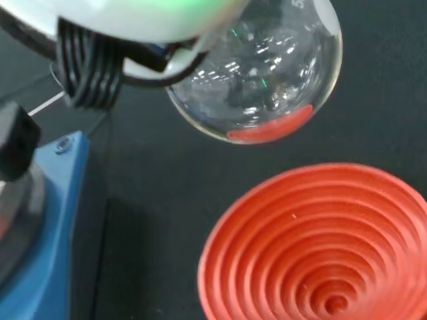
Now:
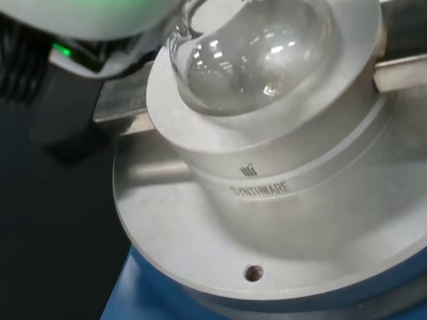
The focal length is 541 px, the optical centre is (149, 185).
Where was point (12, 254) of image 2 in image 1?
out of view
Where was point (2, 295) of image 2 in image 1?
out of view
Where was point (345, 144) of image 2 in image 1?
out of view
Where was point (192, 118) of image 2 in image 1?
out of view
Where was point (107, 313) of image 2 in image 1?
out of view
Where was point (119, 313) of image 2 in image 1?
out of view
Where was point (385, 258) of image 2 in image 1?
out of view
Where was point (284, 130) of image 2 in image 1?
out of view
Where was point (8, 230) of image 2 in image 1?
out of view
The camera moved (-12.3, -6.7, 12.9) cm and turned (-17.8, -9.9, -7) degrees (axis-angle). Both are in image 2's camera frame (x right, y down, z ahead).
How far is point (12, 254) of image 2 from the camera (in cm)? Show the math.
In image 1: out of view, so can't triangulate
Depth ≈ 37.8 cm
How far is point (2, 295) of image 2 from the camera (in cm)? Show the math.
In image 1: out of view, so can't triangulate
Depth ≈ 36.1 cm
